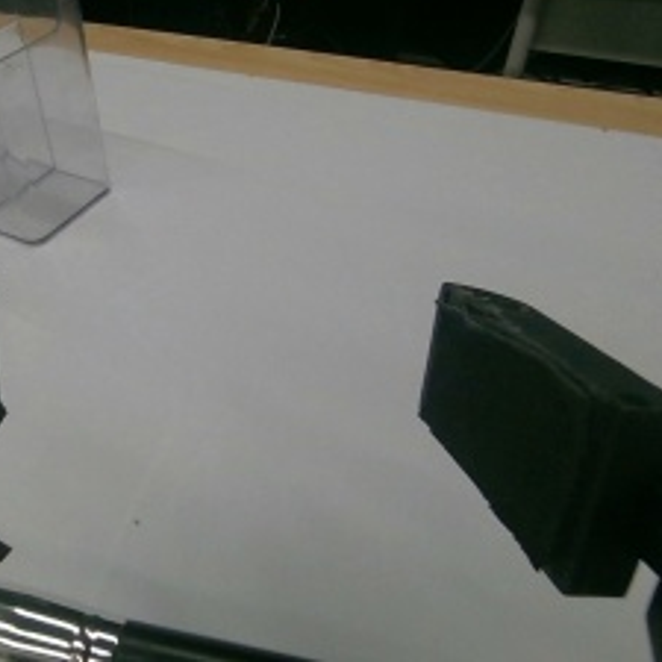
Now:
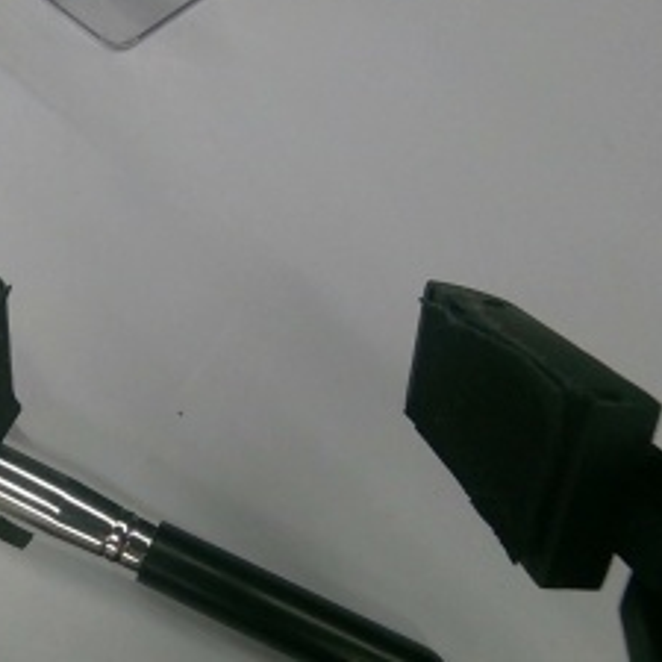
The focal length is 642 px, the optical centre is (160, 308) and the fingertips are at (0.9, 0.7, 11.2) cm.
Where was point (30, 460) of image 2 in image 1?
out of view
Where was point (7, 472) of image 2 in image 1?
out of view
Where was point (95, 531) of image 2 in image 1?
[57, 640]
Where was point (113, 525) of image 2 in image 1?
[75, 631]
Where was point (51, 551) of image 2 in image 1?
out of view
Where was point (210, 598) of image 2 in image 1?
out of view
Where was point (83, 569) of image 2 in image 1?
out of view
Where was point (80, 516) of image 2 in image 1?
[38, 628]
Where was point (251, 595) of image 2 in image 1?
out of view
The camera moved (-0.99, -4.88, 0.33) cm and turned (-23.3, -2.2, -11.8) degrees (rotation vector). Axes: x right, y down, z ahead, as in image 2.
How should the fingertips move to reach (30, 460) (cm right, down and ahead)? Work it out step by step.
Match in image 1: out of view, so can't triangulate
Depth ≈ 16.9 cm
Right of the camera = (x − centre x) × depth ÷ focal length = (30 − 160) × 16.9 ÷ 642 = -3.4 cm
Down from the camera = (y − centre y) × depth ÷ focal length = (460 − 308) × 16.9 ÷ 642 = 4.0 cm
Offset = (right, down, depth) − fingertips = (-3.4, 4.0, 16.9) − (0.9, 0.7, 11.2) = (-4.3, 3.3, 5.7) cm
Between the fingers? no
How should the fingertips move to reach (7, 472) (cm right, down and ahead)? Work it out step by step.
Match in image 1: out of view, so can't triangulate
Depth ≈ 16.4 cm
Right of the camera = (x − centre x) × depth ÷ focal length = (7 − 160) × 16.4 ÷ 642 = -3.9 cm
Down from the camera = (y − centre y) × depth ÷ focal length = (472 − 308) × 16.4 ÷ 642 = 4.2 cm
Offset = (right, down, depth) − fingertips = (-3.9, 4.2, 16.4) − (0.9, 0.7, 11.2) = (-4.8, 3.5, 5.2) cm
Between the fingers? no
